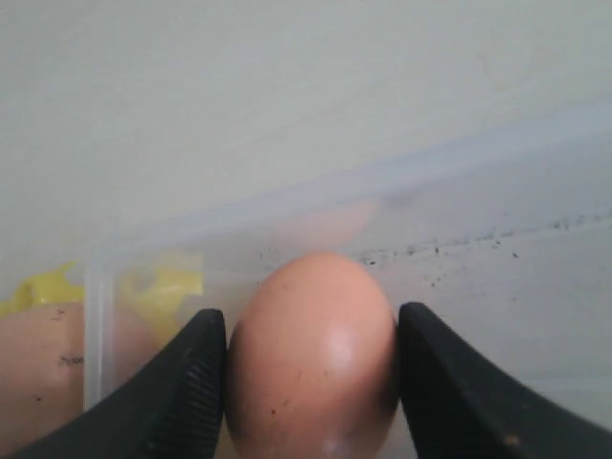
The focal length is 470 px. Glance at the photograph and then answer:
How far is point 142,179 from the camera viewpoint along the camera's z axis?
199 mm

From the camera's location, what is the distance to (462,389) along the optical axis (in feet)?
0.258

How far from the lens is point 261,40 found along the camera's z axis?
179 millimetres

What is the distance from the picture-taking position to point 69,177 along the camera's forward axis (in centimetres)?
22.2

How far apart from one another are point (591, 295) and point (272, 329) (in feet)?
0.251

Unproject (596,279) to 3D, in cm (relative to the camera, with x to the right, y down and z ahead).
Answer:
(7.0, 1.6, 11.3)

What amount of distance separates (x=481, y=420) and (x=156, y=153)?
0.538ft

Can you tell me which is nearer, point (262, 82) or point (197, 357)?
point (197, 357)

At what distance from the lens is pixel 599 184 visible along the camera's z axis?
116 mm

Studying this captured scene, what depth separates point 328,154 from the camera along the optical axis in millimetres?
158

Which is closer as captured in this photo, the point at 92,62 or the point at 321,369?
the point at 321,369

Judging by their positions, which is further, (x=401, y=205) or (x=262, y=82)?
(x=262, y=82)

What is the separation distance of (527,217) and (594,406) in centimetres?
4.6

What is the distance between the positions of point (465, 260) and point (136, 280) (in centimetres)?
8.6

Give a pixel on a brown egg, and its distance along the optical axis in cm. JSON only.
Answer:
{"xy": [310, 354], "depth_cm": 9.6}

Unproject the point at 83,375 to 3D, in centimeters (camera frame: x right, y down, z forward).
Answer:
(-5.5, 4.1, 12.0)

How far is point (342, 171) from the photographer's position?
15.4 centimetres

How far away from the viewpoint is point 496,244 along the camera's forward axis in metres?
0.125
